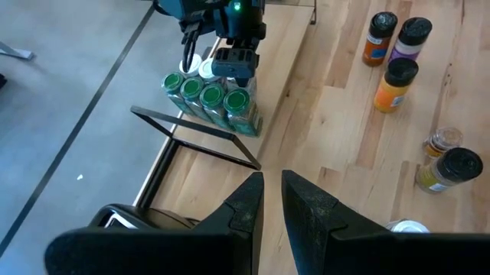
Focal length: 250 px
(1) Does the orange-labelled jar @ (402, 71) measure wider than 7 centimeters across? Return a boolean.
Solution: false
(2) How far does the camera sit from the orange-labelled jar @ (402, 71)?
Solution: 39.4 centimeters
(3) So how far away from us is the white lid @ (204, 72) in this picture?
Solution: 44.2 centimeters
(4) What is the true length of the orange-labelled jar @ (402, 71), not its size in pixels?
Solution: 10.8 centimeters
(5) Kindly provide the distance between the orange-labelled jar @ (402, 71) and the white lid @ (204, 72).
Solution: 32.8 centimeters
